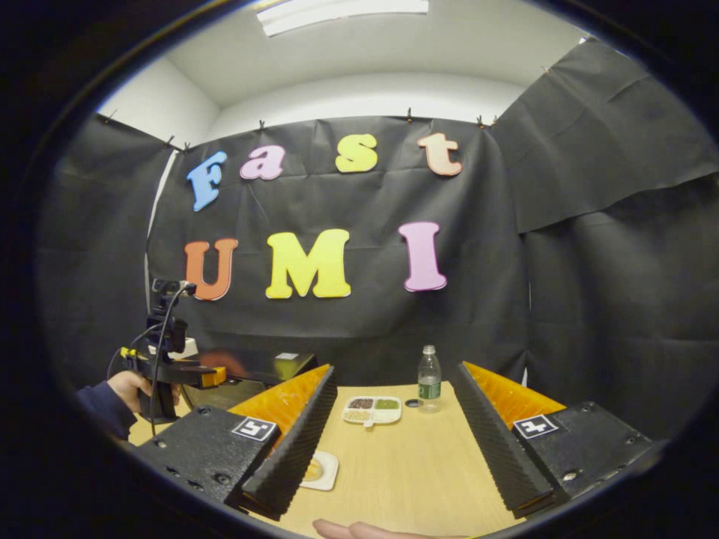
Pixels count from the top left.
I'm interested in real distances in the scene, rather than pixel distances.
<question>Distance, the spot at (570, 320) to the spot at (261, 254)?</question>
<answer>~1.201 m</answer>
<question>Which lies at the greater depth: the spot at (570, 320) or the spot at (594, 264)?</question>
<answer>the spot at (570, 320)</answer>
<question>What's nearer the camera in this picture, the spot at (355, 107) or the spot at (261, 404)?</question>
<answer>the spot at (261, 404)</answer>
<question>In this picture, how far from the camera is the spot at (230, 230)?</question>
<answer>~0.950 m</answer>
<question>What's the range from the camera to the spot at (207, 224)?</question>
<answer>~0.955 m</answer>
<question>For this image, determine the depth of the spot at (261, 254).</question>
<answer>~0.949 m</answer>
